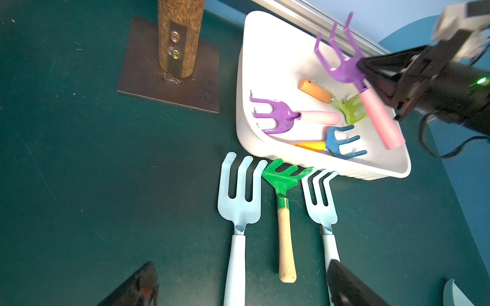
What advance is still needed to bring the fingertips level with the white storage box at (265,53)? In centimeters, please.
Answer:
33.5
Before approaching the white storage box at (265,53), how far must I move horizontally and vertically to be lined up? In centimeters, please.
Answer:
4.5 right / 11.4 up
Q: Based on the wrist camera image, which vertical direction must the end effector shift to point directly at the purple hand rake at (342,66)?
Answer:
up
